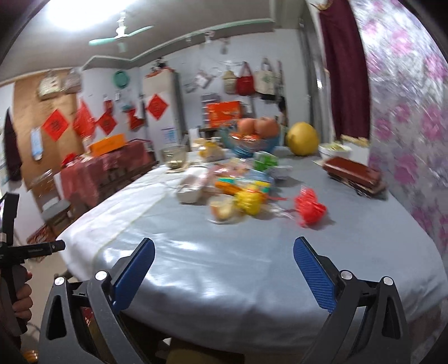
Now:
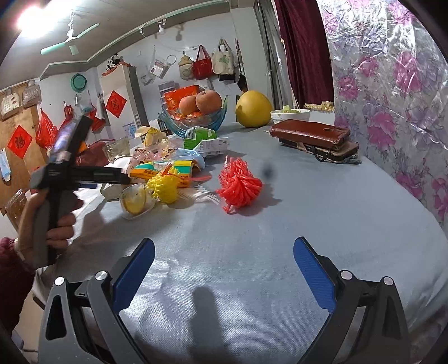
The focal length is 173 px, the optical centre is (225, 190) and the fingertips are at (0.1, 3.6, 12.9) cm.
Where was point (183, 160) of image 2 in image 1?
[262, 181]
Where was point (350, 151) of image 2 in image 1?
[381, 190]
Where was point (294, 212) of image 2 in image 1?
[345, 231]
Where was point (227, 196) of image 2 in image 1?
[303, 215]
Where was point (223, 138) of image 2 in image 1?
[288, 166]
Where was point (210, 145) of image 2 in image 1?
[278, 171]
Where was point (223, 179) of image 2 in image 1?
[299, 202]
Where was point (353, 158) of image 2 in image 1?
[382, 194]
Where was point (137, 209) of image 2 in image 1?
[226, 216]
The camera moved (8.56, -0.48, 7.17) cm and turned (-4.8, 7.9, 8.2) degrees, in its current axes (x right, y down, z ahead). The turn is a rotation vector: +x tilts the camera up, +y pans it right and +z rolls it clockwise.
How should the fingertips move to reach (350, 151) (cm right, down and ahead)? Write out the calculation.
In image 1: (381, 190)
Lens distortion: too large to triangulate
Depth ~ 23.5 cm
Right of the camera ~ 21.6 cm
Down from the camera ~ -6.8 cm
Offset = (right, down, depth) - fingertips = (21.6, -6.8, 23.5) - (0.1, 3.6, 12.9) = (21.5, -10.4, 10.6) cm
Between the fingers? no
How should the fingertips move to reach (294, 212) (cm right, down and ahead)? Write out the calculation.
In image 1: (345, 231)
Lens distortion: too large to triangulate
Depth ~ 16.6 cm
Right of the camera ~ 7.1 cm
Down from the camera ~ 2.3 cm
Offset = (right, down, depth) - fingertips = (7.1, 2.3, 16.6) - (0.1, 3.6, 12.9) = (7.0, -1.3, 3.7) cm
Between the fingers? no
